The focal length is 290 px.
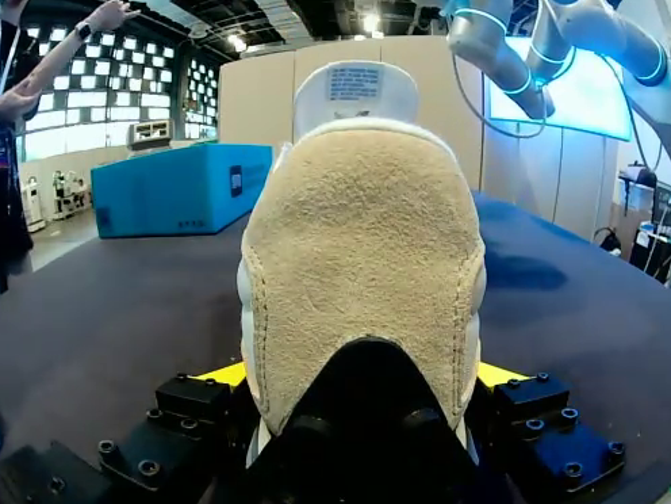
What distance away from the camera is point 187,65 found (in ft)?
19.266

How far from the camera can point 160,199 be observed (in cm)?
40.4

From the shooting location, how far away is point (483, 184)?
198.9cm

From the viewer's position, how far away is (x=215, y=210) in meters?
0.419

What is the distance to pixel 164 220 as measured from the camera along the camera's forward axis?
16.38 inches

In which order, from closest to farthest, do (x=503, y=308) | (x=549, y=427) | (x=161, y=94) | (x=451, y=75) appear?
(x=549, y=427) < (x=503, y=308) < (x=451, y=75) < (x=161, y=94)

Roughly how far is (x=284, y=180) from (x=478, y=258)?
51 millimetres

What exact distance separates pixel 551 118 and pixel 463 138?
0.721m

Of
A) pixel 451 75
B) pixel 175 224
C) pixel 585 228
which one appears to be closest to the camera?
pixel 175 224

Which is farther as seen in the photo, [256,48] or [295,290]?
[256,48]

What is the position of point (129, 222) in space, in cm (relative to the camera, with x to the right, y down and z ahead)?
(-37.9, -5.3, 42.1)

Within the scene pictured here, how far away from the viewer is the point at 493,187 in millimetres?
1981

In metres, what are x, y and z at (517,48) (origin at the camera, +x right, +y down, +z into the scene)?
(1.218, -1.441, 1.306)

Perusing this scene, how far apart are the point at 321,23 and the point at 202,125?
13.594 ft

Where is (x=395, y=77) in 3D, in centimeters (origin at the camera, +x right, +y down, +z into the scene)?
(3.4, -10.5, 14.7)

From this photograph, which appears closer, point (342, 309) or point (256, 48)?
point (342, 309)

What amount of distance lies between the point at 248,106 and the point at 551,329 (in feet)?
9.210

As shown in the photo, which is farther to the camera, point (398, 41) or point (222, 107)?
point (222, 107)

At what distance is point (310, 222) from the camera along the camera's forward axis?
0.064 metres

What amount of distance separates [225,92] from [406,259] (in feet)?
9.783

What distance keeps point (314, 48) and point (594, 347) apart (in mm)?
2691

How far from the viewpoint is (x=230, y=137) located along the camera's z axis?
2499 millimetres

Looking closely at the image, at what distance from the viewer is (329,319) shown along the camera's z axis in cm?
6.6
